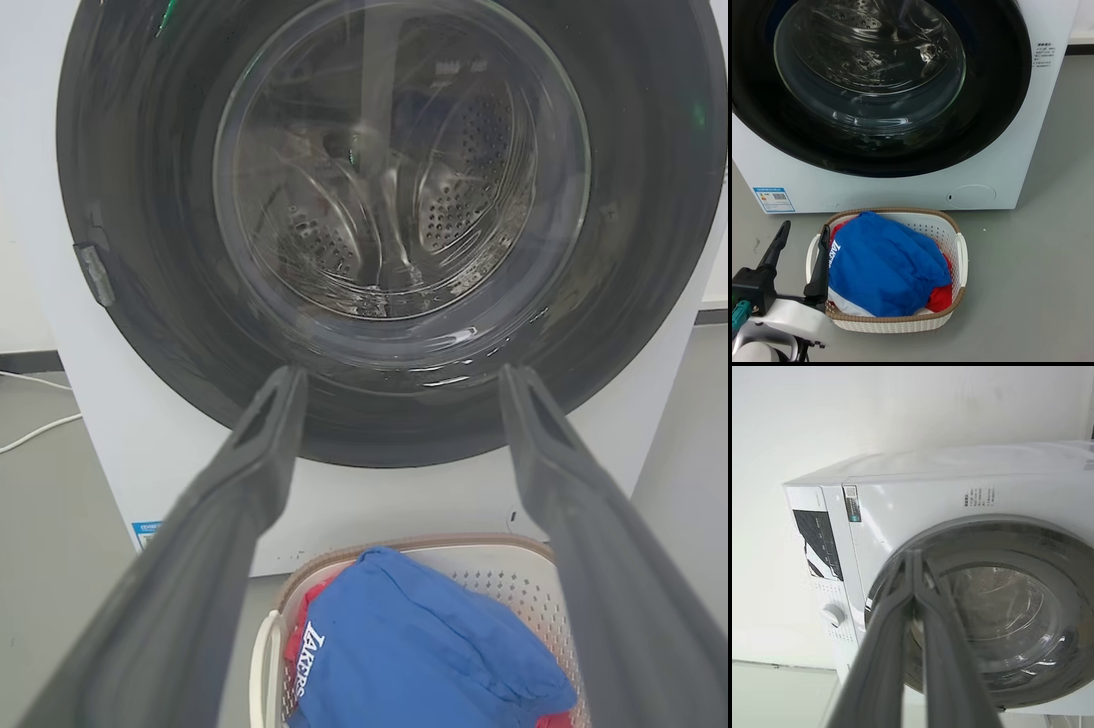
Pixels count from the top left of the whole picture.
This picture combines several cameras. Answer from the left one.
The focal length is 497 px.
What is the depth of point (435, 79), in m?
0.388
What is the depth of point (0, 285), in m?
0.960
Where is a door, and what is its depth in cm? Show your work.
Pixel: (645, 202)
Edges: (72, 234), (708, 234)
Span in pixels = 708 - 72 = 636 px
Real span ~ 48.3 cm
Distance from the camera = focal length * real span / span in pixels = 497 * 48.3 / 636 = 37.7 cm
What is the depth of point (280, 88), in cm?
36.8
